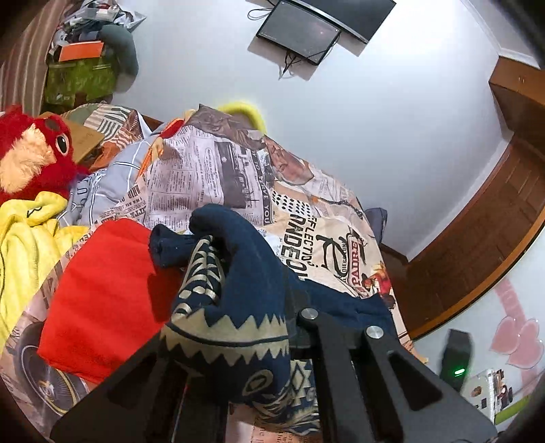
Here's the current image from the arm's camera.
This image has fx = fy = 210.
Compute the depth difference, the spot at pixel (301, 232) minus the spot at pixel (181, 198).
A. 21.8 centimeters B. 11.9 centimeters
Answer:
B
The spot at pixel (286, 168) — depth?
A. 61.1 centimeters B. 31.8 centimeters
Answer:
A
For this image, determine the depth of the spot at pixel (166, 208).
A. 70.6 centimeters B. 132.7 centimeters C. 20.0 centimeters D. 37.6 centimeters
Answer:
D
